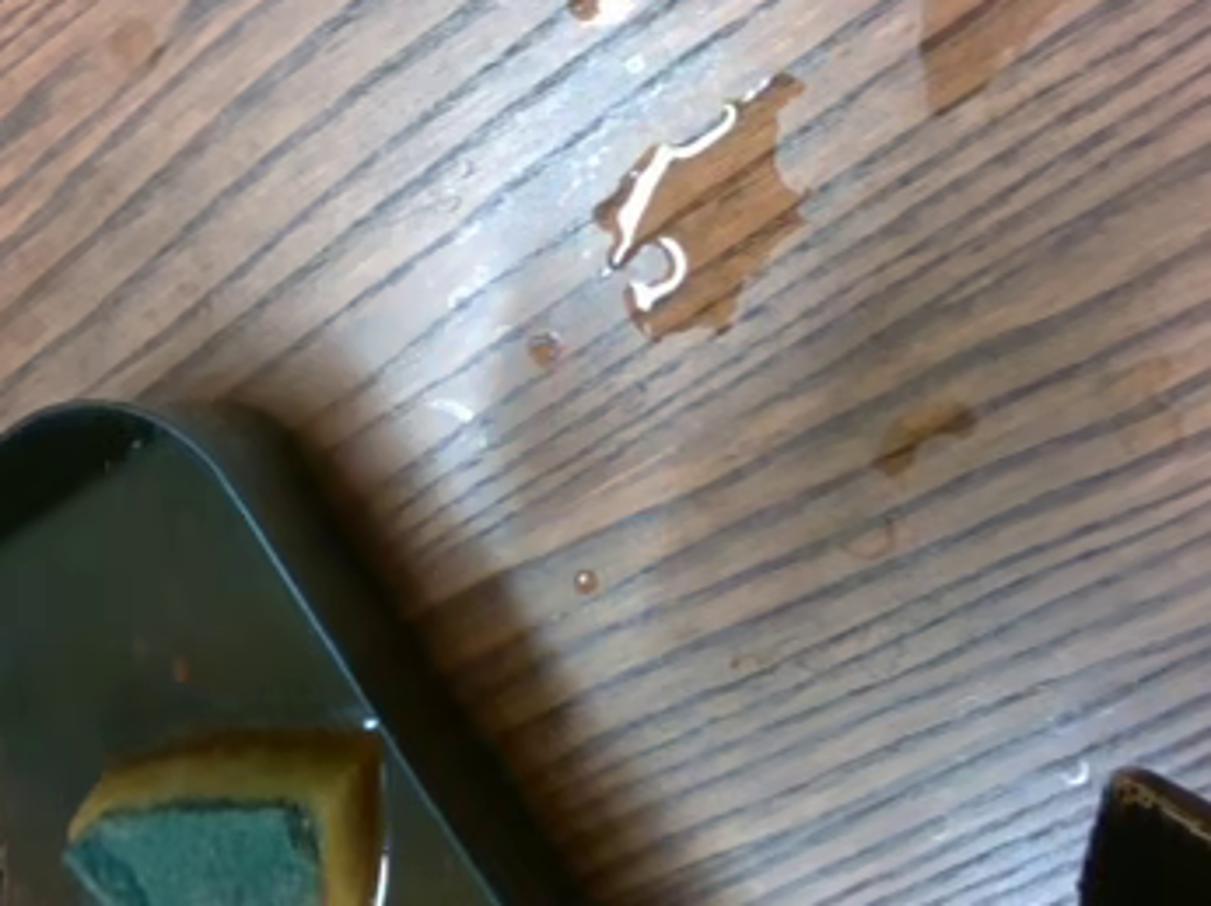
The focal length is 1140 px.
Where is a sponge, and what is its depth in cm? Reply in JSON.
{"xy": [222, 851], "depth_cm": 19.3}
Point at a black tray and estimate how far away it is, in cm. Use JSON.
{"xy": [106, 603], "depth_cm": 22.1}
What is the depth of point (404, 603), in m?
0.21
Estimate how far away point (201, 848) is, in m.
0.19
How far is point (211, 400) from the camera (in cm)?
21.5
